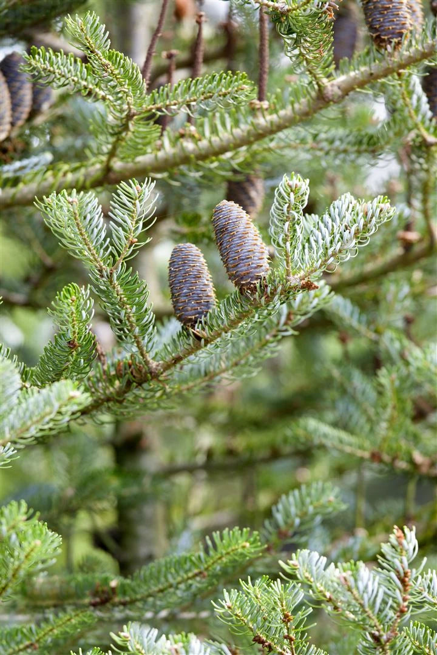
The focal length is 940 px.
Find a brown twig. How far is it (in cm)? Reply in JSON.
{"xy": [198, 53], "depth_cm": 67.7}
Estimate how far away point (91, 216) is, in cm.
58.1
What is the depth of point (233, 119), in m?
0.702
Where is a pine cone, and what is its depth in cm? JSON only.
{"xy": [240, 246], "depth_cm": 58.0}
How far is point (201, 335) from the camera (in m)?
0.592
